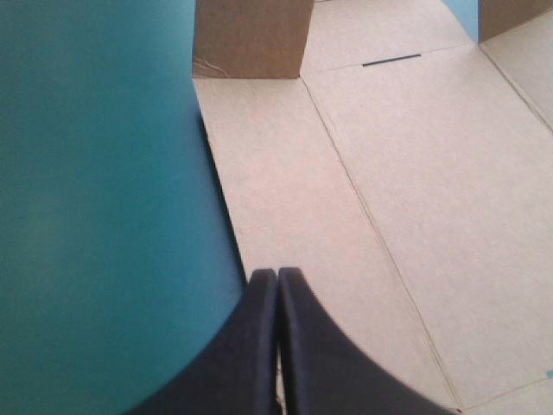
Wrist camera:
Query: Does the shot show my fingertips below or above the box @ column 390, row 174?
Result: Below
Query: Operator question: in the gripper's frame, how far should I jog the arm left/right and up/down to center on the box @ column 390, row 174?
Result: 8.0 centimeters to the right, 2.4 centimeters down
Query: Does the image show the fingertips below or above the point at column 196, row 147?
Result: Below
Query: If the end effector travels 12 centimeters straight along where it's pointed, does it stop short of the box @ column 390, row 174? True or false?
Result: True
